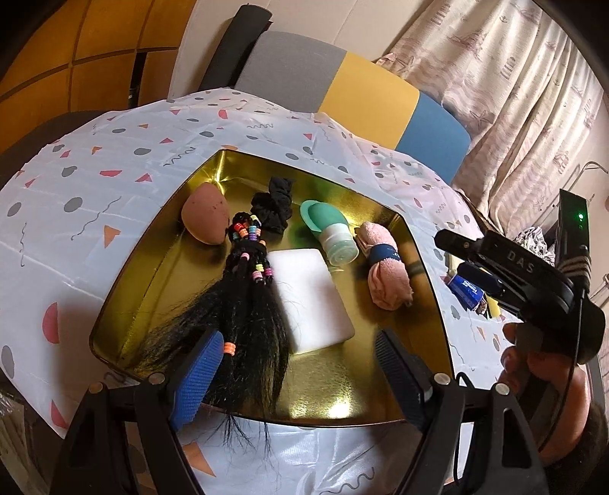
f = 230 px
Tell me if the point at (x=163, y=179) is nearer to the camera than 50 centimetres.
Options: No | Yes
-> Yes
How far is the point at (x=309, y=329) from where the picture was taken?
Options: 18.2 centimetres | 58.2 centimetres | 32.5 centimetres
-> 18.2 centimetres
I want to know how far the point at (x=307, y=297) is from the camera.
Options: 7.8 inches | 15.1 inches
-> 7.8 inches
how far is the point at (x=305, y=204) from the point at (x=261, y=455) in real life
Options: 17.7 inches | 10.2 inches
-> 10.2 inches
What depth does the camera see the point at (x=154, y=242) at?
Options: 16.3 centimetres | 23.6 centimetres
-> 16.3 centimetres
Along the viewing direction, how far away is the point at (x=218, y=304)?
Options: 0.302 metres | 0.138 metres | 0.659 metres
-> 0.138 metres
